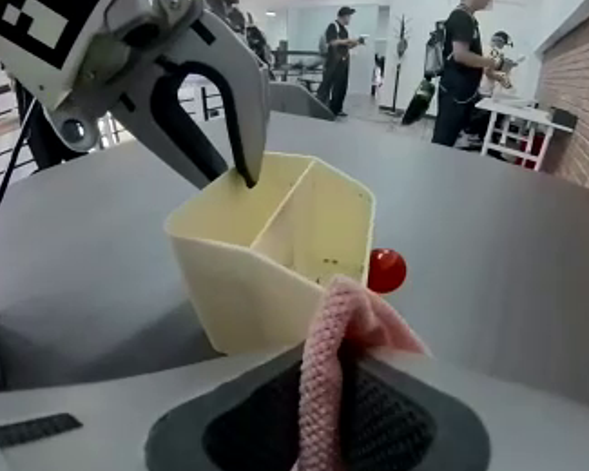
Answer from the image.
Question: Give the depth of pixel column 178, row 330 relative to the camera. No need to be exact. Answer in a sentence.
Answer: Along the camera's viewing axis, pixel column 178, row 330 is 0.21 m out.

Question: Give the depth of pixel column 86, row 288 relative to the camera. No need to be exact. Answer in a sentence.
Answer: Along the camera's viewing axis, pixel column 86, row 288 is 0.24 m out.

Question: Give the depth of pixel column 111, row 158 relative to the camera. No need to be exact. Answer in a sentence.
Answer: Along the camera's viewing axis, pixel column 111, row 158 is 0.55 m out.

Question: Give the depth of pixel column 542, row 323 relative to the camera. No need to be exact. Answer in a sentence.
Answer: Along the camera's viewing axis, pixel column 542, row 323 is 0.18 m out.

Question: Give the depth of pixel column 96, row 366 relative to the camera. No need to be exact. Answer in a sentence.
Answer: Along the camera's viewing axis, pixel column 96, row 366 is 0.18 m out.

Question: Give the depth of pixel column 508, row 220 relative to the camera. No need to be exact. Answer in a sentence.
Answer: Along the camera's viewing axis, pixel column 508, row 220 is 0.32 m out.

